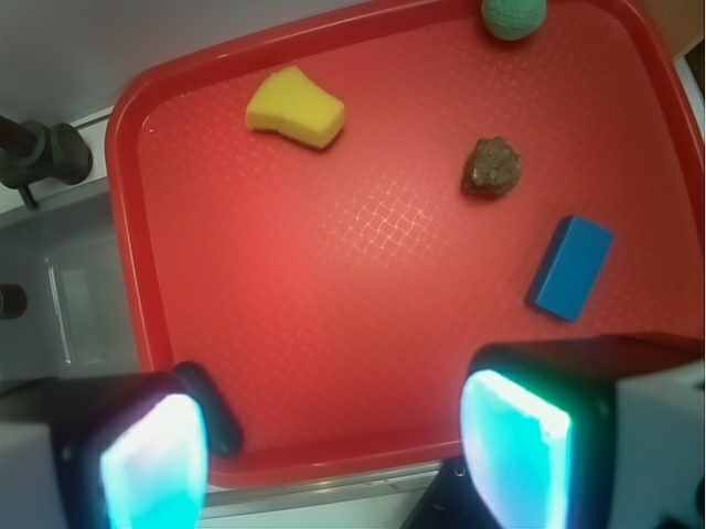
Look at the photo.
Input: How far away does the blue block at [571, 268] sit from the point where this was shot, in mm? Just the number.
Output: 218
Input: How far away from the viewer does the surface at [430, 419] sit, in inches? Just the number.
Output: 9.3
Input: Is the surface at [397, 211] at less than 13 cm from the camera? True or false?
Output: False
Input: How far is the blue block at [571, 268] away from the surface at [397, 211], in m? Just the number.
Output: 0.114
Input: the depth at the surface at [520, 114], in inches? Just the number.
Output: 9.4
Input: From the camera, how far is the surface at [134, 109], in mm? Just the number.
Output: 257
